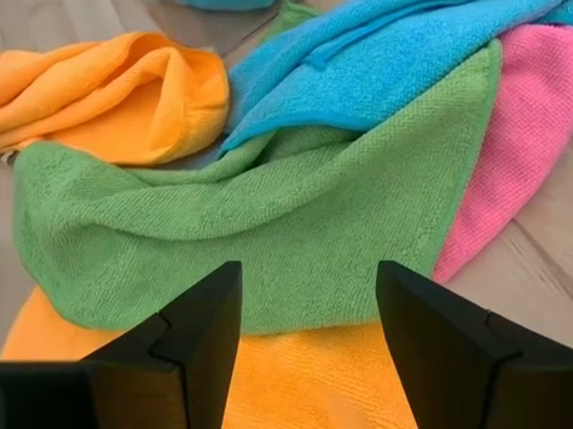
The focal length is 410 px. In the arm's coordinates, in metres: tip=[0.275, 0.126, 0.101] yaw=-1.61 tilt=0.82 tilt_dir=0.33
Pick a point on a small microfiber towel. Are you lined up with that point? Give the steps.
Small microfiber towel: at (318, 203)
Going straight down, the gripper lands at: (370, 318)
Gap right in the image ≈ -0.020 m
Gap up in the image ≈ 0.058 m
Image right, in the arm's axes = (cos(yaw), sin(yaw)) = (cos(-1.61), sin(-1.61)) = (-0.039, -0.999)
Image up, in the arm's axes = (-sin(yaw), cos(yaw)) = (0.999, -0.039)
Move = gap right × image right + gap up × image up = -0.020 × (-0.039, -0.999) + 0.058 × (0.999, -0.039) = (0.059, 0.018) m
Target = tip + move = (0.275, 0.126) + (0.059, 0.018) = (0.334, 0.144) m
Distance to move = √(0.059² + 0.018²) = 0.062 m
Lined up (within 0.02 m)? 0.062 ≥ 0.02, so no
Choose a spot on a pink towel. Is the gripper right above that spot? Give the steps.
Pink towel: at (559, 62)
Going straight down, the gripper lands at: (370, 318)
Gap right in the image ≈ 0.101 m
Gap up in the image ≈ 0.112 m
Image right, in the arm's axes = (cos(yaw), sin(yaw)) = (cos(-1.61), sin(-1.61)) = (-0.039, -0.999)
Image up, in the arm's axes = (-sin(yaw), cos(yaw)) = (0.999, -0.039)
Move = gap right × image right + gap up × image up = 0.101 × (-0.039, -0.999) + 0.112 × (0.999, -0.039) = (0.108, -0.105) m
Target = tip + move = (0.275, 0.126) + (0.108, -0.105) = (0.383, 0.021) m
Distance to move = √(0.108² + (-0.105)²) = 0.151 m
Lined up (within 0.02 m)? 0.151 ≥ 0.02, so no
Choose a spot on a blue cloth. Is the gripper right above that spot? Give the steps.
Blue cloth: at (343, 69)
Going straight down, the gripper lands at: (370, 318)
Gap right in the image ≈ 0.001 m
Gap up in the image ≈ 0.121 m
Image right, in the arm's axes = (cos(yaw), sin(yaw)) = (cos(-1.61), sin(-1.61)) = (-0.039, -0.999)
Image up, in the arm's axes = (-sin(yaw), cos(yaw)) = (0.999, -0.039)
Move = gap right × image right + gap up × image up = 0.001 × (-0.039, -0.999) + 0.121 × (0.999, -0.039) = (0.121, -0.006) m
Target = tip + move = (0.275, 0.126) + (0.121, -0.006) = (0.396, 0.120) m
Distance to move = √(0.121² + (-0.006)²) = 0.121 m
Lined up (within 0.02 m)? 0.121 ≥ 0.02, so no
